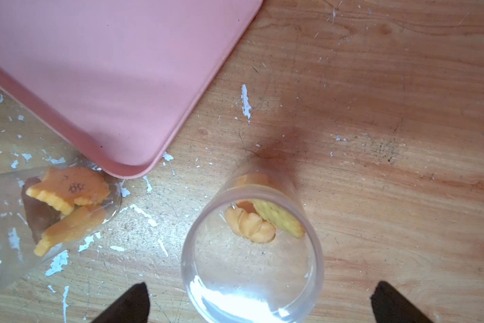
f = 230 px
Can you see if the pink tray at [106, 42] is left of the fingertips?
Yes

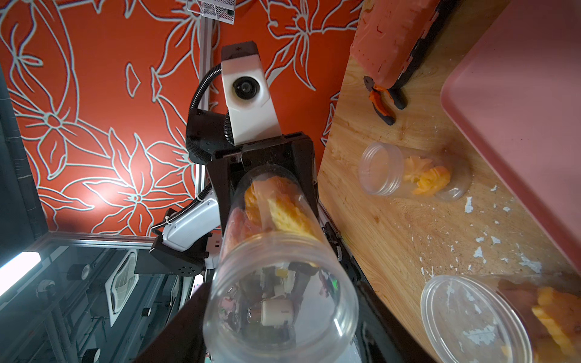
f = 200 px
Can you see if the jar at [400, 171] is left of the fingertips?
No

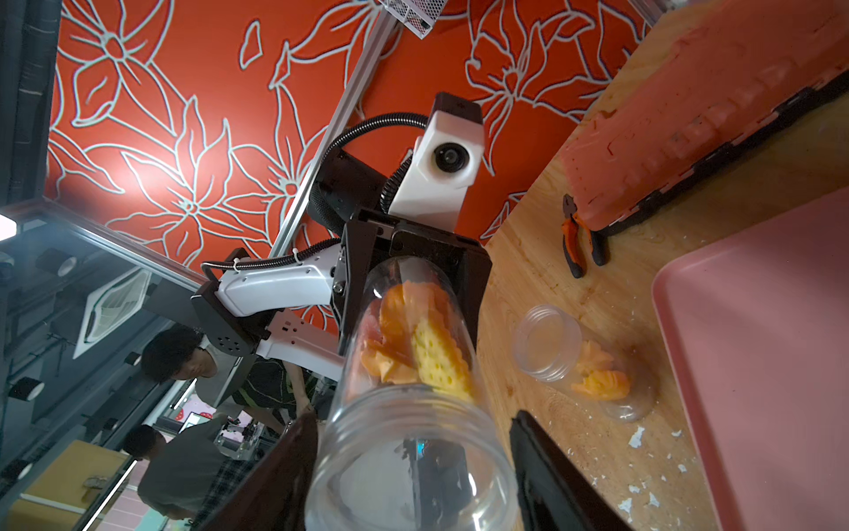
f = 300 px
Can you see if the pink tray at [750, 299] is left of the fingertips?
No

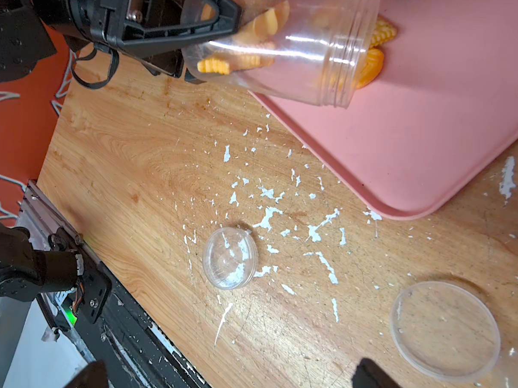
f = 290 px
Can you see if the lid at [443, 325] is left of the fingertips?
No

